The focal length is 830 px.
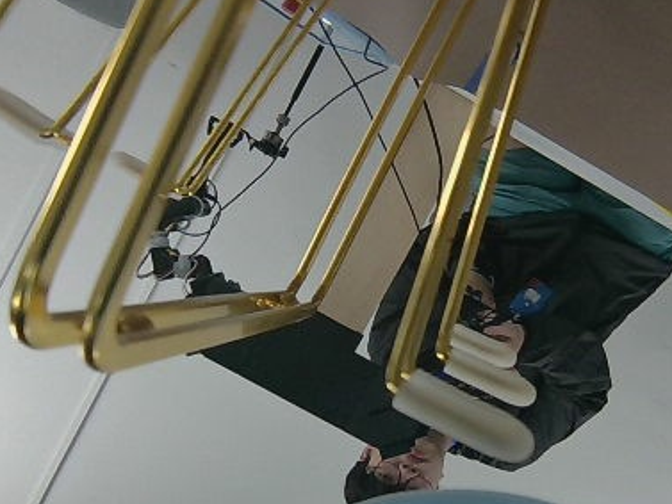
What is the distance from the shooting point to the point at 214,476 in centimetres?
261.5

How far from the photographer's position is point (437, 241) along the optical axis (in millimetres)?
140

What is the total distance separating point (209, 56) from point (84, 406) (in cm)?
268.0

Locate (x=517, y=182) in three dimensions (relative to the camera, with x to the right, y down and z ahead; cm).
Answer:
(34.6, -13.2, 157.0)

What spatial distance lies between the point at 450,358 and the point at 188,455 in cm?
254.1

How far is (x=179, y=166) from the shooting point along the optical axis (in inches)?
4.56

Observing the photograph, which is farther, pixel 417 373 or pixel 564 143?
pixel 564 143

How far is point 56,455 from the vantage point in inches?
103.92

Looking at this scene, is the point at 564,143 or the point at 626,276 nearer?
the point at 564,143

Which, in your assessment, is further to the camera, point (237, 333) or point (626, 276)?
point (626, 276)

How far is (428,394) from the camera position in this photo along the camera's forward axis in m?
0.14

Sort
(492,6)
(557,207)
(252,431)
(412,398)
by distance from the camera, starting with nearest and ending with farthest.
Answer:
(412,398) → (492,6) → (557,207) → (252,431)

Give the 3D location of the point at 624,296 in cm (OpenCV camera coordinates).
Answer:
(57.5, 8.7, 161.1)

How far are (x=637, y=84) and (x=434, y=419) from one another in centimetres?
34.7

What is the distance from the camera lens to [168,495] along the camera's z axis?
262.7 centimetres

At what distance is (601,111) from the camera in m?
0.51

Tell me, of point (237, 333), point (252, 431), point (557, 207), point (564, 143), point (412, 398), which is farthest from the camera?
point (252, 431)

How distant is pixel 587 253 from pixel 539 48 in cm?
117.2

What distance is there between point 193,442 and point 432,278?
2.59 meters

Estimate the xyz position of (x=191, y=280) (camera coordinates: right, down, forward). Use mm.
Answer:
(-229, 47, 1339)

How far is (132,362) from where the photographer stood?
0.14 m

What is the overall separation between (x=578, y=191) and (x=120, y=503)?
1.82m

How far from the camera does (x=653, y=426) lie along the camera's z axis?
2515 mm
